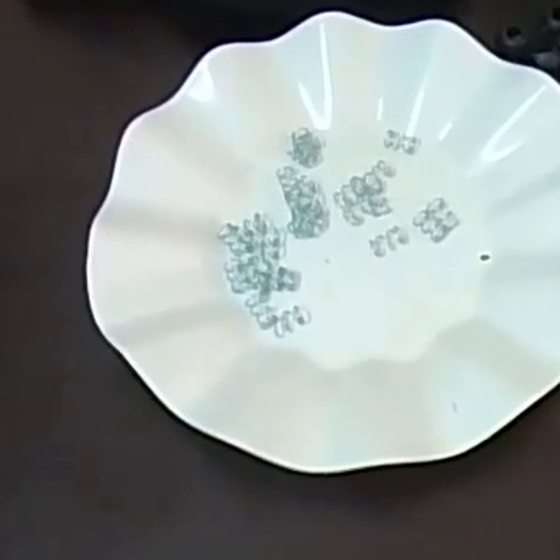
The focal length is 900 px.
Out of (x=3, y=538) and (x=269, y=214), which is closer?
(x=3, y=538)

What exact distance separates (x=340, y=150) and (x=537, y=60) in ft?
0.299

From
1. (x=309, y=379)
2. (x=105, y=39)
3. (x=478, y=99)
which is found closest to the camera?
(x=309, y=379)

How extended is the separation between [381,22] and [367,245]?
10.0 centimetres

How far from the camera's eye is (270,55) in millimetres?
373

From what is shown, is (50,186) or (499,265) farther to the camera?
(50,186)

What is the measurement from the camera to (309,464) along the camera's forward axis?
0.289m

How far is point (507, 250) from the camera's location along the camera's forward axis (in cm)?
33.1

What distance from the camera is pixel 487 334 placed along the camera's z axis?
1.034 feet

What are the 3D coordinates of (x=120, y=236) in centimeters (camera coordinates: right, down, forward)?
(-5.9, -1.6, 33.9)

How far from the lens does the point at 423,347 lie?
32.0 cm

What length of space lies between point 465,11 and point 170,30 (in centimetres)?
13.1

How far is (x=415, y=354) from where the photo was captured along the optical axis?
0.318m

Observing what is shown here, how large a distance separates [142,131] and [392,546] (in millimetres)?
183

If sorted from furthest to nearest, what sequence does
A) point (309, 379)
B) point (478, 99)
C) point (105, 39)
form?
point (105, 39), point (478, 99), point (309, 379)

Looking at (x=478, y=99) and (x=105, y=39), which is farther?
(x=105, y=39)

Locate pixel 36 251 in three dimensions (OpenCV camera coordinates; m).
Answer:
(-0.094, -0.011, 0.358)

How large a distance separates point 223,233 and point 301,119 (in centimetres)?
5.9

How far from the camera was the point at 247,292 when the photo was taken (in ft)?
1.106

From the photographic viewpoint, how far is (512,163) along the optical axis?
339 mm

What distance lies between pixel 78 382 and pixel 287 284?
83 mm

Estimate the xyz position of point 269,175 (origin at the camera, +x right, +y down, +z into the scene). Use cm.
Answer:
(-0.4, -4.2, 35.9)

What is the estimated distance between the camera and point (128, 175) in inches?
13.85
